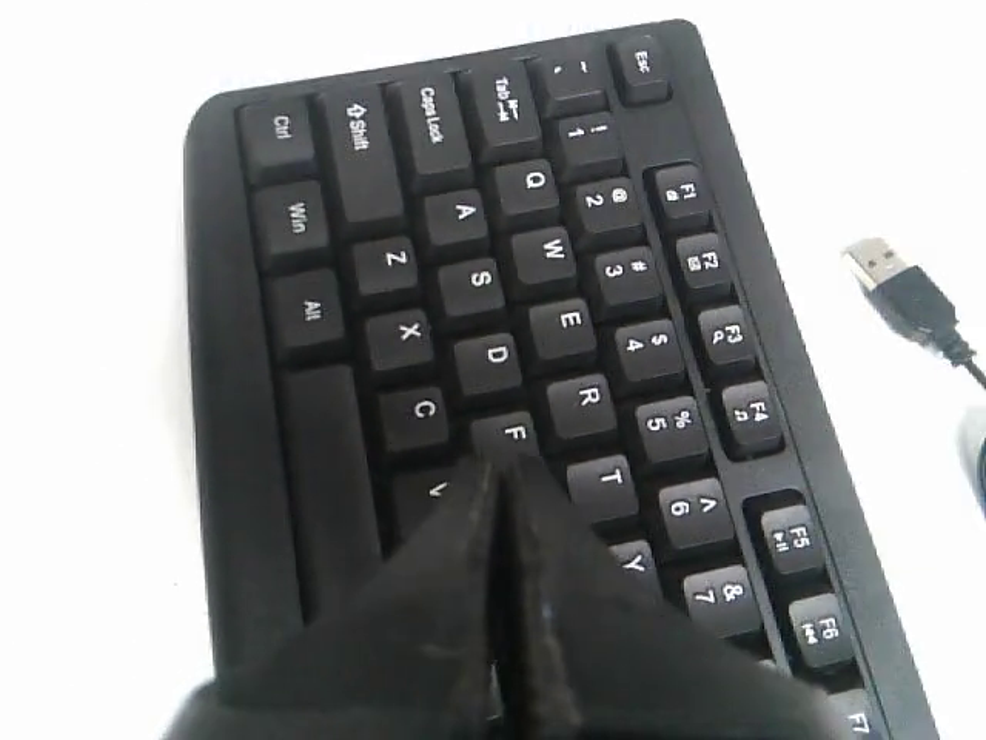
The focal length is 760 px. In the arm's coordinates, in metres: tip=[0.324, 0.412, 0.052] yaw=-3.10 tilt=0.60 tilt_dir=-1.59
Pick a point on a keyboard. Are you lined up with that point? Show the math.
Keyboard: pixel (498, 255)
Going straight down, the gripper lands at: (484, 545)
Offset right in the picture ≈ 0.002 m
Offset up in the picture ≈ 0.069 m
Picture right, in the arm's axes = (cos(yaw), sin(yaw)) = (cos(-3.10), sin(-3.10)) = (-0.999, -0.042)
Picture up, in the arm's axes = (-sin(yaw), cos(yaw)) = (0.042, -0.999)
Move = offset right × picture right + offset up × picture up = 0.002 × (-0.999, -0.042) + 0.069 × (0.042, -0.999) = (0.001, -0.069) m
Target = tip + move = (0.324, 0.412) + (0.001, -0.069) = (0.325, 0.343) m
Length of the move = √(0.001² + (-0.069)²) = 0.069 m
Lined up (within 0.02 m)? 0.069 ≥ 0.02, so no
